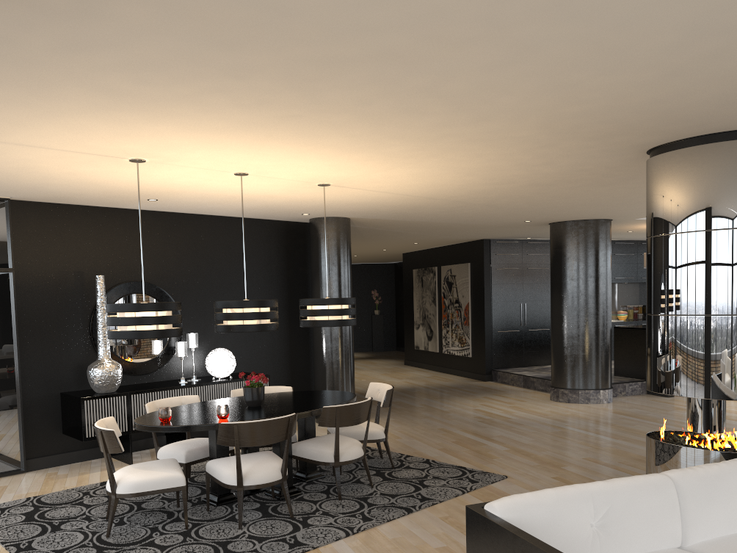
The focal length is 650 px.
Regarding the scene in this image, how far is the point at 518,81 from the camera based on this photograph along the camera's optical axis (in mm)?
3368

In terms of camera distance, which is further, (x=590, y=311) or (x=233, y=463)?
(x=590, y=311)

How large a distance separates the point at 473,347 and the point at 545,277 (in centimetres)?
201

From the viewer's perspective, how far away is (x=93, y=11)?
2.46 metres

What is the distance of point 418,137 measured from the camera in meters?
4.47

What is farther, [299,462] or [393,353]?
[393,353]

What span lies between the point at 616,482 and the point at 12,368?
5847 mm

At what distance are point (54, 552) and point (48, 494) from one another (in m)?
1.54

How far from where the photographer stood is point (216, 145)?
452 centimetres

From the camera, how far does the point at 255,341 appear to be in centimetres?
838

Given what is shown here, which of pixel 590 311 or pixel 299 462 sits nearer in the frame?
pixel 299 462

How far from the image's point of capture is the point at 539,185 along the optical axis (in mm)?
6536

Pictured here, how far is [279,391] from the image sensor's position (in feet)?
21.1

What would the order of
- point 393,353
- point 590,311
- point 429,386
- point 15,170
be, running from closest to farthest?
point 15,170, point 590,311, point 429,386, point 393,353

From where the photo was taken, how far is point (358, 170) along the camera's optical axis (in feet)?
18.1

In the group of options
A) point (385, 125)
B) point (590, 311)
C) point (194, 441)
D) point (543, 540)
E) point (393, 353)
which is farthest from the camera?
point (393, 353)

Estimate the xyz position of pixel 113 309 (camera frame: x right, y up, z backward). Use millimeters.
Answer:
(-1836, -239, -4657)

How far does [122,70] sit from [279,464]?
9.87ft

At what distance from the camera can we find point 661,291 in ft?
15.9

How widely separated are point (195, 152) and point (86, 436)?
329cm

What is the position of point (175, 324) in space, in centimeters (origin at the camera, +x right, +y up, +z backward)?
(-227, -57, -760)

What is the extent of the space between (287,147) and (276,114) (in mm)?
820

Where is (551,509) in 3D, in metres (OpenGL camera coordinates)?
(0.78, -0.99, -2.69)
